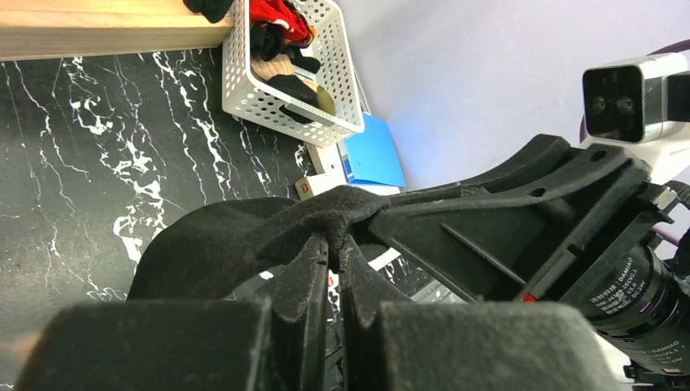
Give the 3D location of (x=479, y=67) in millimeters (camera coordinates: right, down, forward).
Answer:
(278, -259, 689)

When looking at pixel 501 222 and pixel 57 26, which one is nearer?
pixel 501 222

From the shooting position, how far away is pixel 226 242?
0.552ft

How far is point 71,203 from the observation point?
334mm

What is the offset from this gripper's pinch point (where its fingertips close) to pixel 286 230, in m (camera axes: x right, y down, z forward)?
(-0.021, -0.004, 0.007)

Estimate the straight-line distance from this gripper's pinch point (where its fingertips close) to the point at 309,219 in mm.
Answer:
15

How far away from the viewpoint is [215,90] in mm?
502

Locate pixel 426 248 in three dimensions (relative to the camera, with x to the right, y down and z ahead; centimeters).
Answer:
(4.3, 2.5, 17.3)

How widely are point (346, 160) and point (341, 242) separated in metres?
0.503

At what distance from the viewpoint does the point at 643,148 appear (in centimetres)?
17.6

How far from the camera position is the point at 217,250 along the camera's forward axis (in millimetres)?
167

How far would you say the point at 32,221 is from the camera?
1.015 ft

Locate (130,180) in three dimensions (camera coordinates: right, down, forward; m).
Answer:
(-0.227, -0.020, 0.380)

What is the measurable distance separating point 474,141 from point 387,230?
2.009 feet

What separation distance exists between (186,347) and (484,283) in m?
0.171

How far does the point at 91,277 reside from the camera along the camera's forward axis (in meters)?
0.329

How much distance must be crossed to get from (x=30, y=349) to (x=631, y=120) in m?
0.450

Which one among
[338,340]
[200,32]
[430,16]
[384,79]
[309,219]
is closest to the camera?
[309,219]

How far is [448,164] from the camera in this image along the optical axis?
755 mm

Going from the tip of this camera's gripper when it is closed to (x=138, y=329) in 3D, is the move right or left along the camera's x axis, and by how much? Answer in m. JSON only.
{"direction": "left", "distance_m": 0.016}

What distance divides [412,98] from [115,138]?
1.959 ft

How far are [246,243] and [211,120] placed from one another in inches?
14.56

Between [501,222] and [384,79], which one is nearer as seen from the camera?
[501,222]

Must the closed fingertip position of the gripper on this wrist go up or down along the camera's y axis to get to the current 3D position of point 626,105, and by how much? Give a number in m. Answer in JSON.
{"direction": "up", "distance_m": 0.067}

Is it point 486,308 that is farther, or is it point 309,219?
point 309,219

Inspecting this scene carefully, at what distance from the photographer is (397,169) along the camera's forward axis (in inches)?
31.36

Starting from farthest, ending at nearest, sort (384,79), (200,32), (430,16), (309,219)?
(384,79)
(430,16)
(200,32)
(309,219)
